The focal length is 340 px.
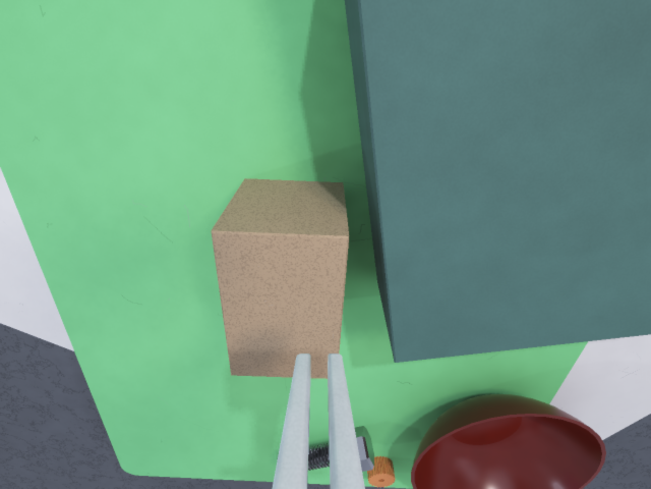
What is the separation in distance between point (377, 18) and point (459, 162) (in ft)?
0.184

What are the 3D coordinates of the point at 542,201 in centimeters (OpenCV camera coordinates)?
(8.6, -1.7, 13.5)

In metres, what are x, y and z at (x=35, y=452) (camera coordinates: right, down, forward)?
(-1.243, 0.890, 1.467)

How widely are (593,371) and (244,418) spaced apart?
312 mm

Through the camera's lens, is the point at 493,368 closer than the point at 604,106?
No

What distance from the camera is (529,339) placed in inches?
6.77

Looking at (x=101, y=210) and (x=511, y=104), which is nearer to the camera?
(x=511, y=104)

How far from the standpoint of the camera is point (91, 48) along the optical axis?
0.176m

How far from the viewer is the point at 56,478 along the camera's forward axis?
5.142 ft

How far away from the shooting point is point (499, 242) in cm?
14.5

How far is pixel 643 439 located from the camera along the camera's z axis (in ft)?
4.545

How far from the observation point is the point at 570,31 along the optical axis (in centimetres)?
10.7

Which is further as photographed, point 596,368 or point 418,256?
point 596,368

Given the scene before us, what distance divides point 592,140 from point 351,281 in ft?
0.522

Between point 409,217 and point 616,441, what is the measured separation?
1.886 metres

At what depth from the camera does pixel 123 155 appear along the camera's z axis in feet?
0.665

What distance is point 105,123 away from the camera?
7.64 inches
